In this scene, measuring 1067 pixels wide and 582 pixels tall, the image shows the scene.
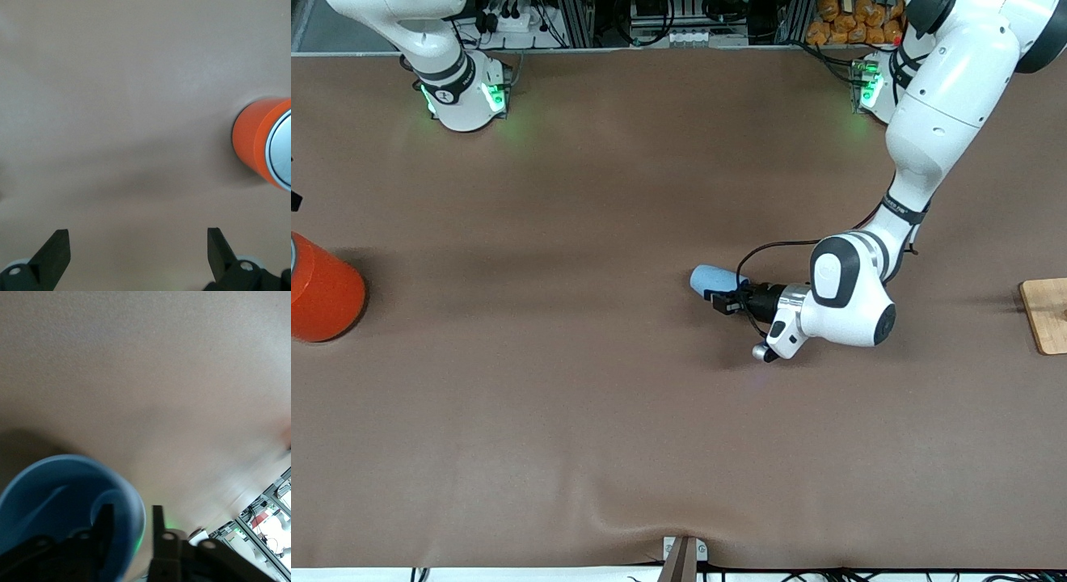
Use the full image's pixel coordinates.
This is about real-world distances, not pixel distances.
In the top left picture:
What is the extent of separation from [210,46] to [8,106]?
21.87 inches

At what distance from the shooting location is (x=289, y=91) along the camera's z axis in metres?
0.552

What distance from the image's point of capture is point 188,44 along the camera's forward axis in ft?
1.848

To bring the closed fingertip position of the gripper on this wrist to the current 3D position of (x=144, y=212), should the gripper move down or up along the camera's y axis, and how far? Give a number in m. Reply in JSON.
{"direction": "down", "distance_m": 0.128}

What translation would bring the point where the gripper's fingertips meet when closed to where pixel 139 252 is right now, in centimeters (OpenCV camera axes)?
(-1.4, 25.3, 52.1)

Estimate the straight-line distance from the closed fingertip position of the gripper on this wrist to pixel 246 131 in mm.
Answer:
392

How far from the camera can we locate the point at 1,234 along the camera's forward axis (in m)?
0.736

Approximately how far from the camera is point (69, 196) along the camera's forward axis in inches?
26.79

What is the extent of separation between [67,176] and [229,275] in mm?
625

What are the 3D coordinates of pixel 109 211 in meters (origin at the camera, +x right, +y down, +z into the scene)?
(-0.103, 0.188, 0.673)

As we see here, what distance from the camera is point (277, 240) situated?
623 mm

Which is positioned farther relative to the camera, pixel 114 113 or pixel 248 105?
pixel 114 113

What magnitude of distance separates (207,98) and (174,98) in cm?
8.2

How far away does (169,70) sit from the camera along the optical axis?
58.0 centimetres

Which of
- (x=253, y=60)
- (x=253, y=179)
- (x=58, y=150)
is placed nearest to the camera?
(x=253, y=60)

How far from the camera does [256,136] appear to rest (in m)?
0.424

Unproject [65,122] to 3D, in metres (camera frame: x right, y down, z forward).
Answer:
(-0.217, -0.063, 0.642)

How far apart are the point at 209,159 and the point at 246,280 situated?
1.739ft

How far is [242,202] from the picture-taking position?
2.027 ft

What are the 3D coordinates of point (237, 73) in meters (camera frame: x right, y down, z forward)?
(0.223, -0.176, 0.561)

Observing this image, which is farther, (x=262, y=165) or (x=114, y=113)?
(x=114, y=113)

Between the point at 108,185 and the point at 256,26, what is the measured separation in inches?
21.54

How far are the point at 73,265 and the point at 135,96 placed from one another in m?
0.544

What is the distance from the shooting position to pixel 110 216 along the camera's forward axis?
0.676 metres

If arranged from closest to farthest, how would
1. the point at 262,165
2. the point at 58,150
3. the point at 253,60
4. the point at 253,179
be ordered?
the point at 262,165 → the point at 253,60 → the point at 253,179 → the point at 58,150

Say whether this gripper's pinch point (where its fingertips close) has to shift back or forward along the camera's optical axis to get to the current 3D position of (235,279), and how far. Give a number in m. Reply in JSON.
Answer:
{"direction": "back", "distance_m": 0.067}

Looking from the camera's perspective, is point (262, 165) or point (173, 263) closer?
point (262, 165)
